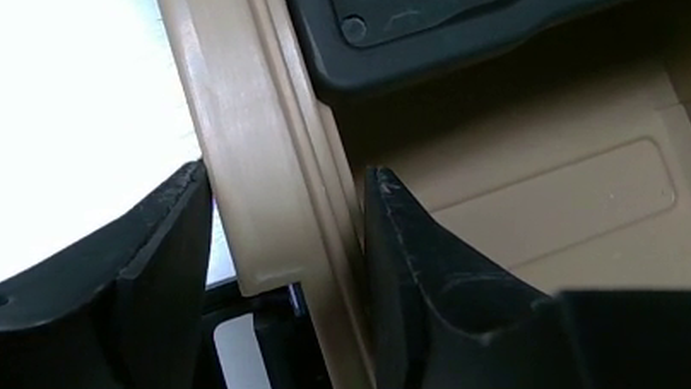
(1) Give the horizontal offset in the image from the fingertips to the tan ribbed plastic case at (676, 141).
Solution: right: 0.164 meters
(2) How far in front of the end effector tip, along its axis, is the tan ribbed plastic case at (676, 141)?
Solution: 0.093 meters
